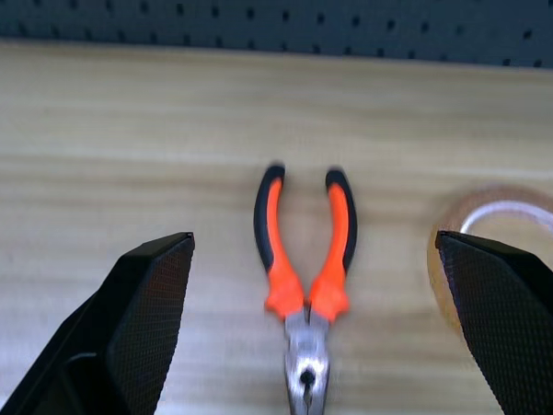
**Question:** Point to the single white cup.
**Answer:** I can't see the single white cup here.

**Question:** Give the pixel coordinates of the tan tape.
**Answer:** (505, 232)

